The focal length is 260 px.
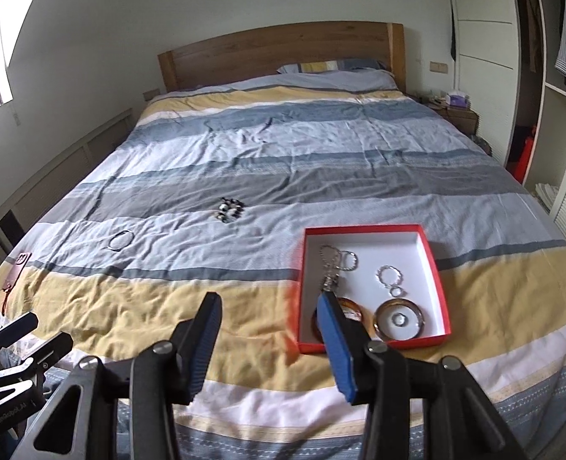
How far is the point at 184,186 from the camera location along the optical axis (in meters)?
0.68

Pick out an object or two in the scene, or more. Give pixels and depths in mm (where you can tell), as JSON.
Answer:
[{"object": "dark beaded bracelet", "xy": [228, 209]}, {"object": "thin silver bangle", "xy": [120, 239]}, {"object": "bedside table", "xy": [459, 112], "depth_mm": 1360}, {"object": "red box", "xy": [418, 280], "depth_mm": 367}, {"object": "pink phone", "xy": [17, 268]}, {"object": "open wardrobe", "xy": [548, 114]}]

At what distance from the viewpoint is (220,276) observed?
42.2 cm

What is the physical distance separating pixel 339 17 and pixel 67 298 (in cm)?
208.7

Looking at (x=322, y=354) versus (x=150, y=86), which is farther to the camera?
(x=150, y=86)

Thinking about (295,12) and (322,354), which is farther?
(295,12)

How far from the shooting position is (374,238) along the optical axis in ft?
1.43

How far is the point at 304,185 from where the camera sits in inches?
24.02

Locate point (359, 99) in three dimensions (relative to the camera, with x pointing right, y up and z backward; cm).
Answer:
(42.4, 71.0, -124.9)

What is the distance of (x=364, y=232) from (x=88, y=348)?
52.4cm

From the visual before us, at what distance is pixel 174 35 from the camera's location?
1461 millimetres

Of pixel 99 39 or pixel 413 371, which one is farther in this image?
pixel 99 39

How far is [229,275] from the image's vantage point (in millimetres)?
423

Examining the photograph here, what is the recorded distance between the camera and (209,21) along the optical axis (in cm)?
140.3

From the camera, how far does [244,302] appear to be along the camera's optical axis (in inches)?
14.91

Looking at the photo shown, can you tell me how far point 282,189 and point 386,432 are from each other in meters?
0.59

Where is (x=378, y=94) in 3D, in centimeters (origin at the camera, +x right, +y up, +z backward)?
(56.3, 78.3, -129.4)

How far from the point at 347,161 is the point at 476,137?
1479 millimetres
